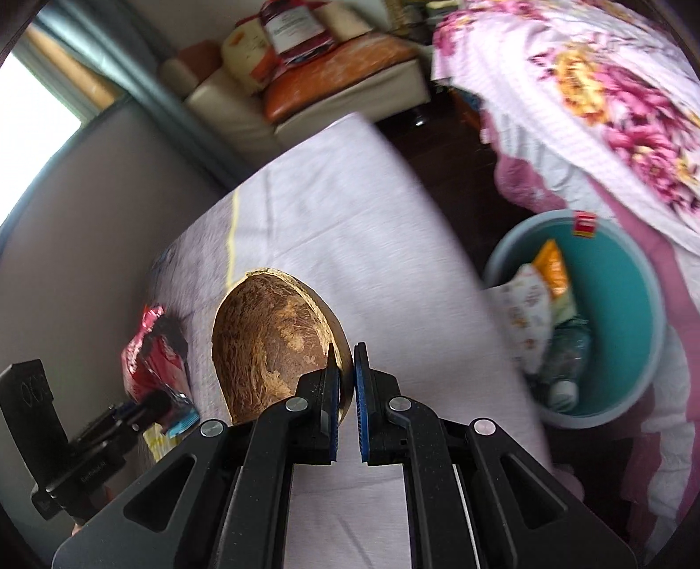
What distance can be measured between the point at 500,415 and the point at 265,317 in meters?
0.175

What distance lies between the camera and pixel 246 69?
0.907m

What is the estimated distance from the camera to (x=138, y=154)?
659mm

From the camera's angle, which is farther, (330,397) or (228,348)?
(228,348)

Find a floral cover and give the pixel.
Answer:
(617, 87)

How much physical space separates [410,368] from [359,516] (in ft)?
0.431

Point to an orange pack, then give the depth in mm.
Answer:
[552, 263], 253 mm

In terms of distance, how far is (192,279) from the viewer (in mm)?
393

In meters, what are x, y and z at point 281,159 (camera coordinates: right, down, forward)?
(-0.117, -0.215, 0.425)

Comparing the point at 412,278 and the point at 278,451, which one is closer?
the point at 278,451

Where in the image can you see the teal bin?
(635, 281)

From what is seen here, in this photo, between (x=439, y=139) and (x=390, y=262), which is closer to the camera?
(x=390, y=262)

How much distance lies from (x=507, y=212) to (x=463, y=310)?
0.756 metres

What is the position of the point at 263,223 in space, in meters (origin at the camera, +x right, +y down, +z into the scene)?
(-0.120, -0.085, 0.362)

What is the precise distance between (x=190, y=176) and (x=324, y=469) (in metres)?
1.165

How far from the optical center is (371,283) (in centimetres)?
24.7

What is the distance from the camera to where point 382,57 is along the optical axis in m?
0.748

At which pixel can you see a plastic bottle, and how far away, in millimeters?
(568, 352), 251 millimeters

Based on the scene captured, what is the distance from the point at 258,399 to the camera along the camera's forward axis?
15.2 cm

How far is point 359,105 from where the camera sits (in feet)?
2.939

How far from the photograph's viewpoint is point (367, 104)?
0.899m
